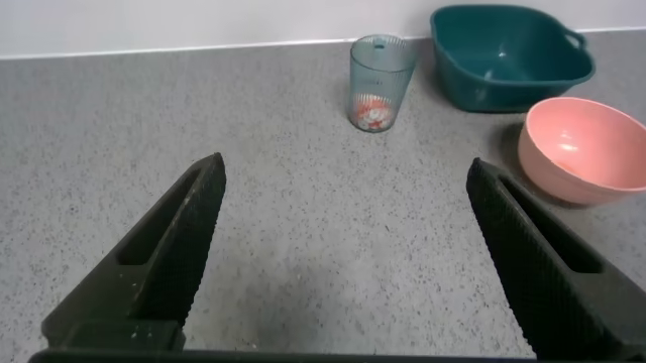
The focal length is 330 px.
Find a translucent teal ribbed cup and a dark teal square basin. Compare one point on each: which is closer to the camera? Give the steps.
Translucent teal ribbed cup: pixel (381, 83), depth ≈ 39.7 cm
Dark teal square basin: pixel (510, 55), depth ≈ 56.7 cm
Depths: 39.7 < 56.7
Answer: translucent teal ribbed cup
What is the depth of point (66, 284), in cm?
33.4
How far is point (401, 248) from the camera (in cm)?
36.6
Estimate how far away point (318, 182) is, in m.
0.420
